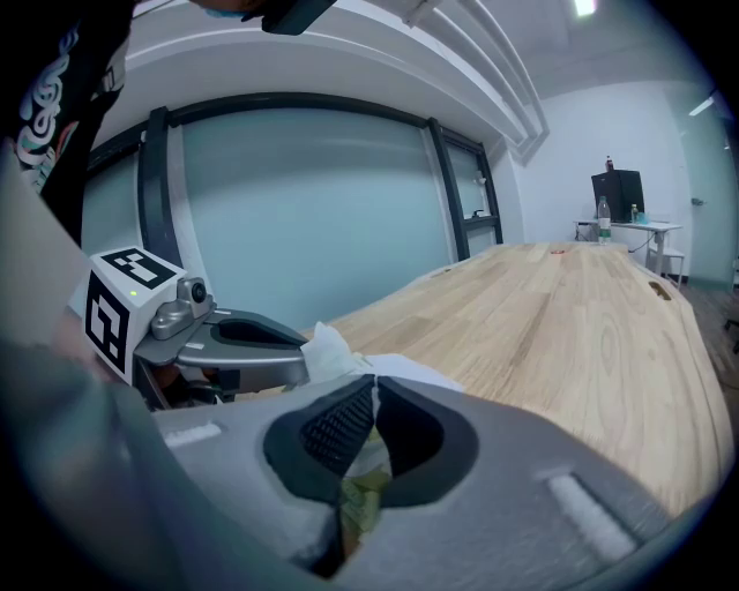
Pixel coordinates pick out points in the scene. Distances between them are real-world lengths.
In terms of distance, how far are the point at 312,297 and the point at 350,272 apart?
228 mm

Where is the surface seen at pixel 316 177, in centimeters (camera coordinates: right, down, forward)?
(-28.0, -55.1, 73.9)

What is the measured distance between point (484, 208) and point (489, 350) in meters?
2.006

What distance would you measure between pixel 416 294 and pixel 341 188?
26.71 inches

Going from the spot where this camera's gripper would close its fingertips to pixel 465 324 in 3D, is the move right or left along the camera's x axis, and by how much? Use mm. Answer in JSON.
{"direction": "right", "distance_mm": 170}

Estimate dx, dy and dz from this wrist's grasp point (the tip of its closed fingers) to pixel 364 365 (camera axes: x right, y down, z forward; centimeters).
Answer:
(-0.3, 1.9, 5.5)

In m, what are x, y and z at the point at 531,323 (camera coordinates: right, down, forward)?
(0.255, 0.054, 0.225)

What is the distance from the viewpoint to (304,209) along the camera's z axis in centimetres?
73.1

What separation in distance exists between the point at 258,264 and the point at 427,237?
1036mm

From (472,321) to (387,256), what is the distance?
0.760 metres

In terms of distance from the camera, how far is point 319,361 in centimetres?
11.9

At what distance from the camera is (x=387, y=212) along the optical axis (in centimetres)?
97.0

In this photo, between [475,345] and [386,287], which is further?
[386,287]

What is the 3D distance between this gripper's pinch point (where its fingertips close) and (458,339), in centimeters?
20.6

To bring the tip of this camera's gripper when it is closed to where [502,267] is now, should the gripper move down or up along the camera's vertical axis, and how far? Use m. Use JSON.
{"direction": "up", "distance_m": 0.136}

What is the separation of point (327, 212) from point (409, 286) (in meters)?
0.537

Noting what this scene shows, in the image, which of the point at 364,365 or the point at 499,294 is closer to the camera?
the point at 364,365

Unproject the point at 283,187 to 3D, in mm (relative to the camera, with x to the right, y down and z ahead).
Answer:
(-410, -464, 668)

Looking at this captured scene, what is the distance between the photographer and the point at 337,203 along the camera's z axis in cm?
81.1

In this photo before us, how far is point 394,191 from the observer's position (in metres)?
0.978

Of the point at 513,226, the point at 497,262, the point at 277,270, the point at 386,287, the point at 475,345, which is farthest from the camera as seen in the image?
the point at 513,226

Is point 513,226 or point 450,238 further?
point 513,226

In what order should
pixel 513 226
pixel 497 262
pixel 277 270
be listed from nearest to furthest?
pixel 497 262
pixel 277 270
pixel 513 226

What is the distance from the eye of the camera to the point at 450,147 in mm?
1242

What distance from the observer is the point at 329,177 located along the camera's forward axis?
77.0 centimetres

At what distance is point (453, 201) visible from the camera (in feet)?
3.793

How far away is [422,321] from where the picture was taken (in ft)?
1.136
